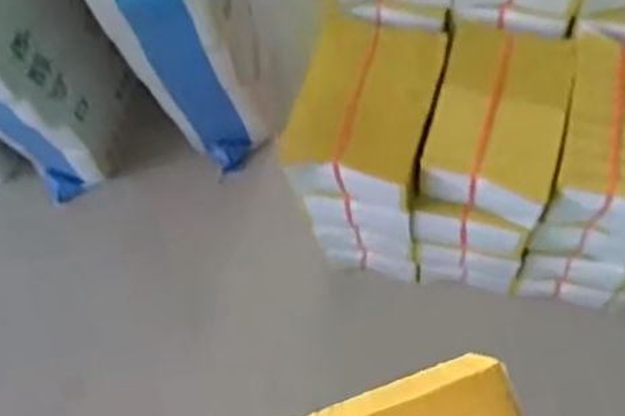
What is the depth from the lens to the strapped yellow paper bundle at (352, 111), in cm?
100.8
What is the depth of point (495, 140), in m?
0.951
